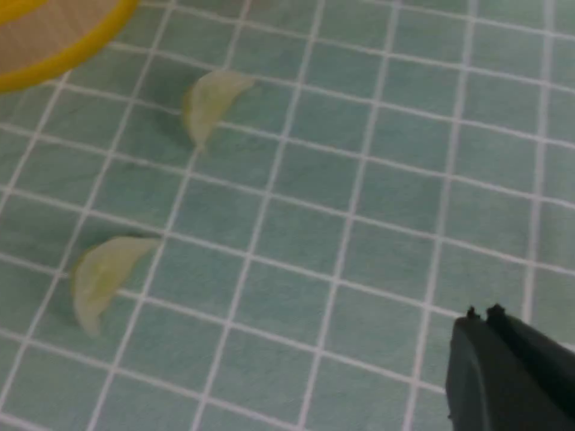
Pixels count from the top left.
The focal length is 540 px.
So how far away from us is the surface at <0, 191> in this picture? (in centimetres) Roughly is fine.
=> 32
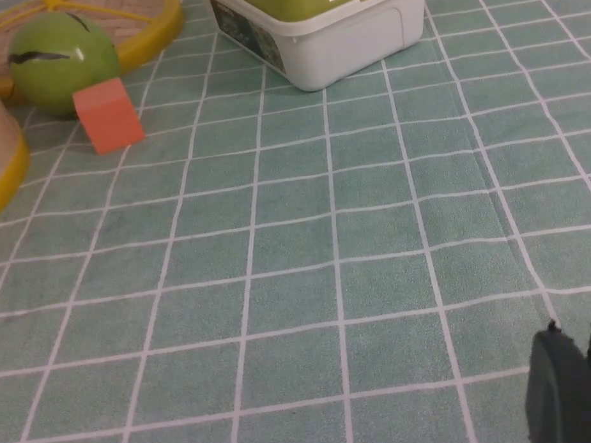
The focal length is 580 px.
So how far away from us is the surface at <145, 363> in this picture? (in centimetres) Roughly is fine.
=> 29
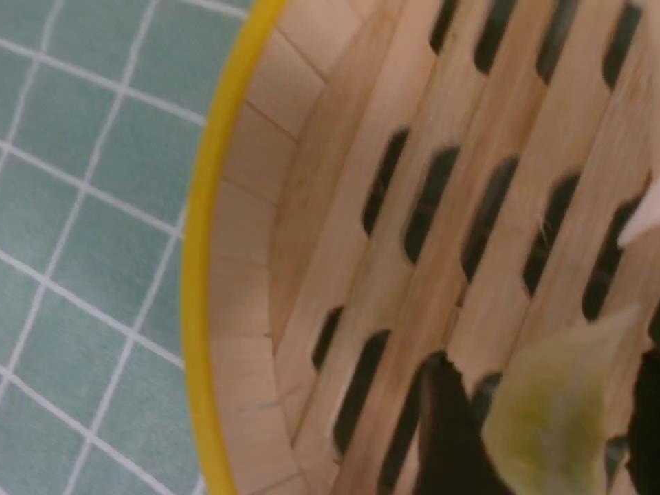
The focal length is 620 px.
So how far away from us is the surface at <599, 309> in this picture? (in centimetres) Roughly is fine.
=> 13
